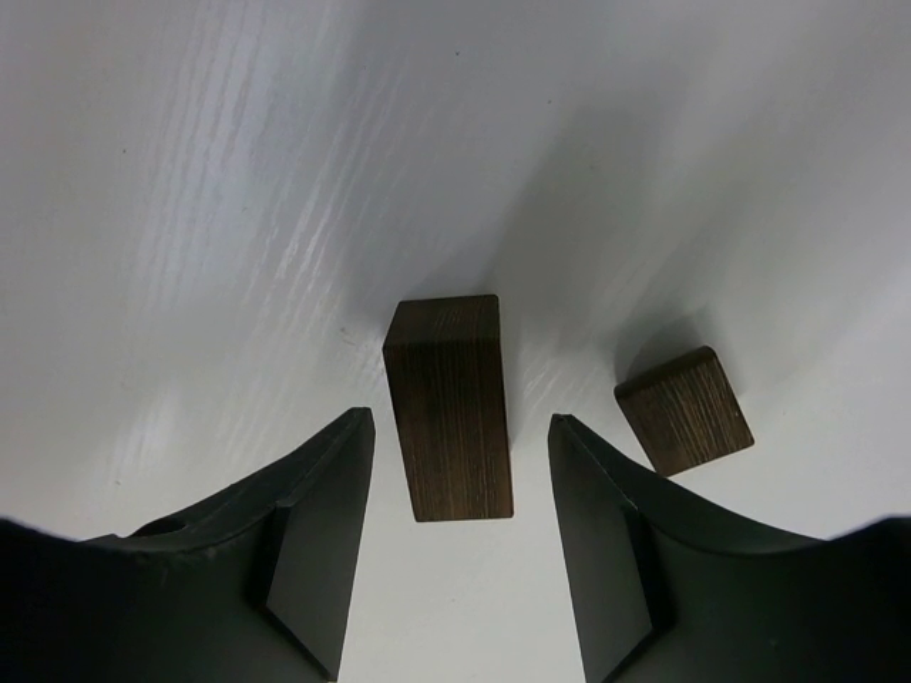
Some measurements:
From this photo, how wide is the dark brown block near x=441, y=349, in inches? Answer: Approximately 1.0 inches.
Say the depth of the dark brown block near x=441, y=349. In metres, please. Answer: Approximately 0.126 metres.
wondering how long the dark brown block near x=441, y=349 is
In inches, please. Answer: Approximately 2.3 inches.
